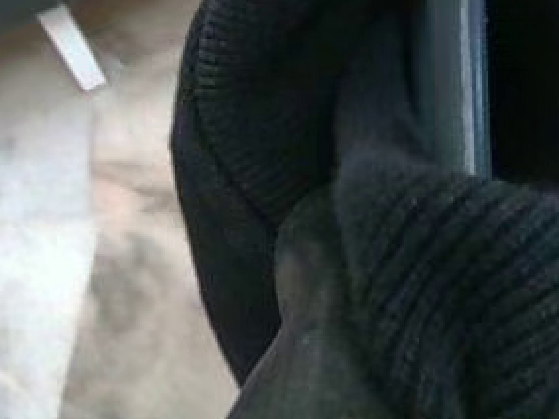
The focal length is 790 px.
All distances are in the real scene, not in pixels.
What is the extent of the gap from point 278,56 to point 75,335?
2.790 ft

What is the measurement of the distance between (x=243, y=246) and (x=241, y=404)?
0.164 feet

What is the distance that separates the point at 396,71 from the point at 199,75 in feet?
0.086

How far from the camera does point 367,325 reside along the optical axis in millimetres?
59

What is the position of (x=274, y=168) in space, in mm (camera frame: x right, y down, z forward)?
(0, -6, 107)

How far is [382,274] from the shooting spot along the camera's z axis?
60 millimetres

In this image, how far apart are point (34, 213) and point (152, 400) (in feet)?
1.014

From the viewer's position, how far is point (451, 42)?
3.32 inches

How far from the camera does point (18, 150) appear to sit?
3.535ft

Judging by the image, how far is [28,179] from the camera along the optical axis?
3.431 feet

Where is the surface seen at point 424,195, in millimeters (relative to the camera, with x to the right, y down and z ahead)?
(11, -1, 61)

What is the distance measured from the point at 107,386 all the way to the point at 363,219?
83.9cm

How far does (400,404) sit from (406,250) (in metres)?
0.011

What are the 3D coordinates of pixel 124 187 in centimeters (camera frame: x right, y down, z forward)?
(-18.7, -2.7, 100.5)

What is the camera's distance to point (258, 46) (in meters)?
0.097

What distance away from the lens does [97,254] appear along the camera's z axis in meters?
0.959

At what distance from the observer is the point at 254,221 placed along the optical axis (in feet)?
0.365

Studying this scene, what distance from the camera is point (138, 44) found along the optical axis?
44.93 inches
